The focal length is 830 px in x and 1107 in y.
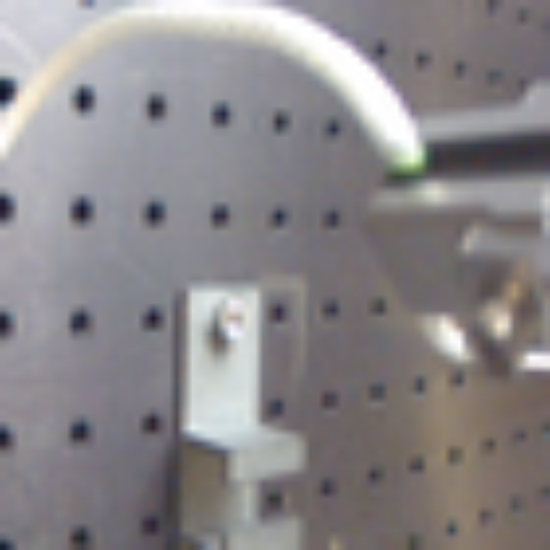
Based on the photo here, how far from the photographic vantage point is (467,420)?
1.161 feet

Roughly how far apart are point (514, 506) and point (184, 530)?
0.195 m

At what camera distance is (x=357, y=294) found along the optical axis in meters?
0.308

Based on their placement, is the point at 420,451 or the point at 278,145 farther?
the point at 420,451

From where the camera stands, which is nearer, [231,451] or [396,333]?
[231,451]

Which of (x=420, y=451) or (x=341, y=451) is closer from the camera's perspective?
(x=341, y=451)

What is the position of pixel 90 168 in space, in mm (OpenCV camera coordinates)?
(-54, -23, 238)

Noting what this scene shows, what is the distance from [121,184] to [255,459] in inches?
2.90

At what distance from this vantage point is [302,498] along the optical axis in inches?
11.61

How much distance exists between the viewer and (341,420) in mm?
306

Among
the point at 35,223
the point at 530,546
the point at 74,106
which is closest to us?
the point at 35,223

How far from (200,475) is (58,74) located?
111 mm

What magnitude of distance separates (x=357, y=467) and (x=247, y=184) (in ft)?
0.313

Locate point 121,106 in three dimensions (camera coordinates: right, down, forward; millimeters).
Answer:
(-46, -38, 243)

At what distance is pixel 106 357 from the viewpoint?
0.798ft

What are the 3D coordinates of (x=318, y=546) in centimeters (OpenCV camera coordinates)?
(1.6, 7.6, 30.1)

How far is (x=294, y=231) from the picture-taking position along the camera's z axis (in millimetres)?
288

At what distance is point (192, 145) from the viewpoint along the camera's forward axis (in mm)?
260

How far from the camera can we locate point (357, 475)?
31.2 centimetres

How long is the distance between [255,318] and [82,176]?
0.071m

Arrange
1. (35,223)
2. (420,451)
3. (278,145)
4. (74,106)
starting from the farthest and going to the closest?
(420,451) → (278,145) → (74,106) → (35,223)

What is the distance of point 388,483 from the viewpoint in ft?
1.060

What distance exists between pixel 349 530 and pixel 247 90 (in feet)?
0.430
